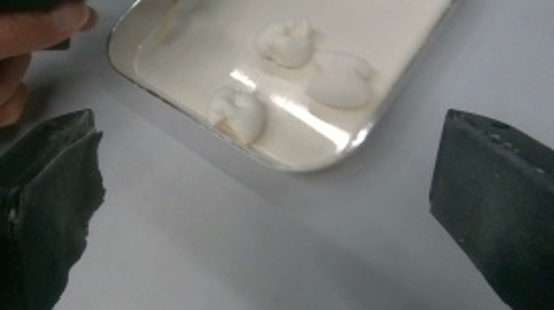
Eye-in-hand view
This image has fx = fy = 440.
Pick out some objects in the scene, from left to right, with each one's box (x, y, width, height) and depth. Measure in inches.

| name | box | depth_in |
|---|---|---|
| white lump | [207, 87, 59, 58] | 7.7 |
| white lump | [254, 20, 60, 48] | 8.1 |
| white lump | [306, 52, 67, 57] | 7.4 |

